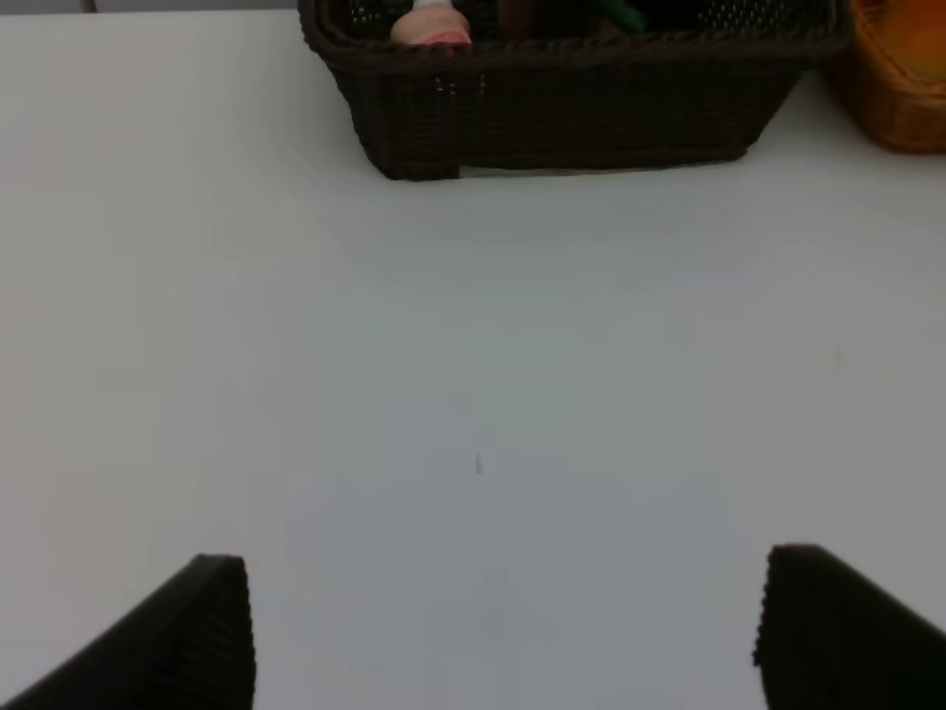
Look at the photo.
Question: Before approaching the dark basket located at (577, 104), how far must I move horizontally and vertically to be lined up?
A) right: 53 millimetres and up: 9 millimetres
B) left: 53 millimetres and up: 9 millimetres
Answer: A) right: 53 millimetres and up: 9 millimetres

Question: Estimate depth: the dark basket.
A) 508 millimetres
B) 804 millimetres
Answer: A) 508 millimetres

